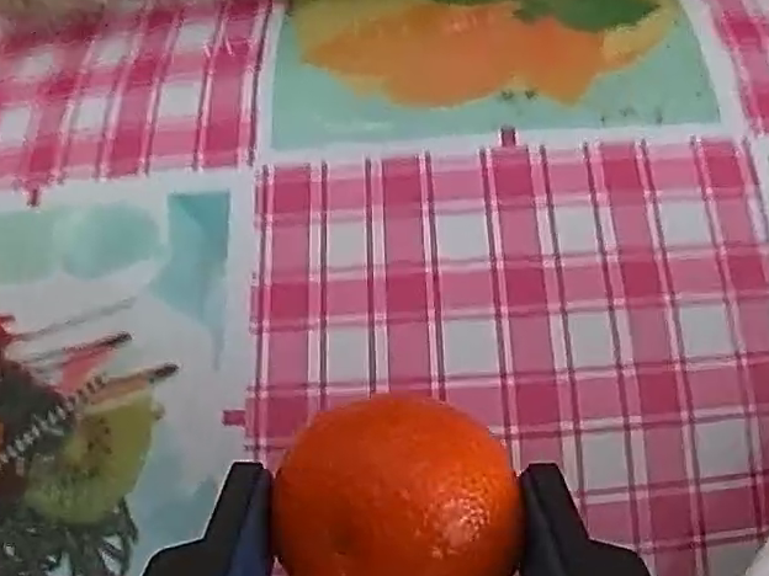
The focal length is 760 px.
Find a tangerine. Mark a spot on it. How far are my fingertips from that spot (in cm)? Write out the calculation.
Where the fingertips would meet: at (393, 498), depth ≈ 12.9 cm
Tangerine: at (393, 491), depth ≈ 10.0 cm
Forward = object depth - fingertip depth = 10.0 - 12.9 = -2.9 cm
Right of the fingertips ≈ 0.0 cm
Down from the fingertips ≈ -0.9 cm
Distance = sqrt(forward^2 + right^2 + down^2) = sqrt((-2.9)^2 + 0.0^2 + (-0.9)^2) = 3.0 cm
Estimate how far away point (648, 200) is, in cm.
16.8
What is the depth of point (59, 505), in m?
0.154
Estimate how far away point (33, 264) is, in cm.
17.8
